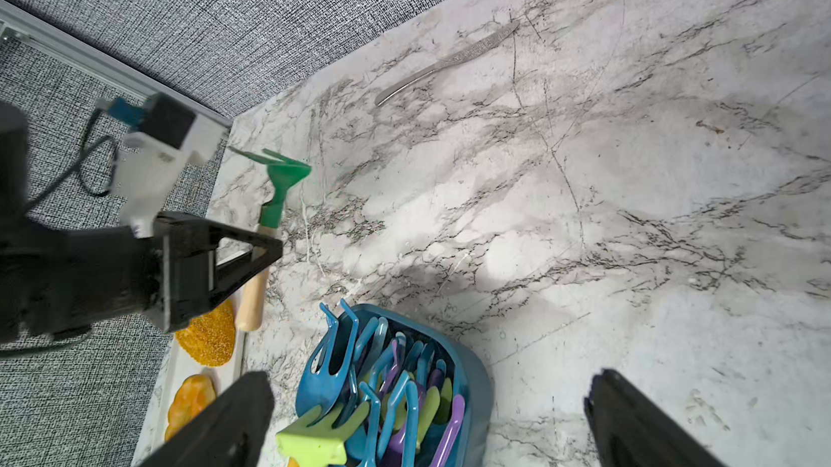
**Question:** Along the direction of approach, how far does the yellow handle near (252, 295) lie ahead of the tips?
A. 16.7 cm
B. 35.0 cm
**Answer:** A

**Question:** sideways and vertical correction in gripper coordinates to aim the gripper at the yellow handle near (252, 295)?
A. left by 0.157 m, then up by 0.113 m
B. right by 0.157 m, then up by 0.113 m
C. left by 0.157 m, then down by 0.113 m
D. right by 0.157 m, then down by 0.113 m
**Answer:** C

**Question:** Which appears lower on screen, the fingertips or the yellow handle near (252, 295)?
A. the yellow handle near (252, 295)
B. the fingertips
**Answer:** B

